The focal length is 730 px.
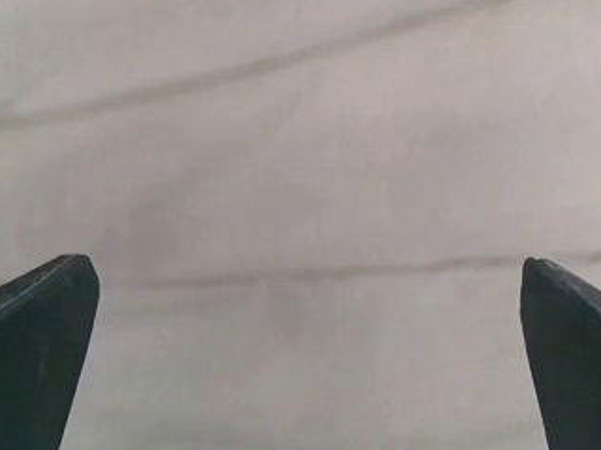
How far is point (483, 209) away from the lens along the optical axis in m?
0.26

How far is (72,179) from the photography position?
0.23 metres

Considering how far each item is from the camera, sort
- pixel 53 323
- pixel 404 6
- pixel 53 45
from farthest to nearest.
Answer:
pixel 404 6 > pixel 53 45 > pixel 53 323

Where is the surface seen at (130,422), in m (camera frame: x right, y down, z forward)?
(-0.054, 0.063, 0.244)

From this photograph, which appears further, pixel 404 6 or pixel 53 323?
pixel 404 6

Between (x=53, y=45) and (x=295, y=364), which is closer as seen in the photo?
(x=53, y=45)

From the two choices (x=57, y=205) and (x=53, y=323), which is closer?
(x=53, y=323)

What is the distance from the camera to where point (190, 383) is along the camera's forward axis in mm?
247

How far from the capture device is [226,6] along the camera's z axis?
237mm

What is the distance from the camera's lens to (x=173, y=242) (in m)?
0.24

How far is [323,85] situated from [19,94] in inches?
3.80

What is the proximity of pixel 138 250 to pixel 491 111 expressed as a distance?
5.18 inches

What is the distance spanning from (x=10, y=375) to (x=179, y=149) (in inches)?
5.25

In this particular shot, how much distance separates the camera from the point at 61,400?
136 millimetres

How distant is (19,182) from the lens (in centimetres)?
23.1

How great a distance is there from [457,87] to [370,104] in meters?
0.03

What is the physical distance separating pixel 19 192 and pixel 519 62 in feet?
0.58

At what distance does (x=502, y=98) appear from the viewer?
0.851ft

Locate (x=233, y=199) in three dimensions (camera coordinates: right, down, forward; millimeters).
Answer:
(-22, -9, 244)

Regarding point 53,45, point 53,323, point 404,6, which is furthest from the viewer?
point 404,6

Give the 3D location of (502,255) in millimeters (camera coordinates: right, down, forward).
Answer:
(73, 11, 264)

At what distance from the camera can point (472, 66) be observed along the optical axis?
25.6cm

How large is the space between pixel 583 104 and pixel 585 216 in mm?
42
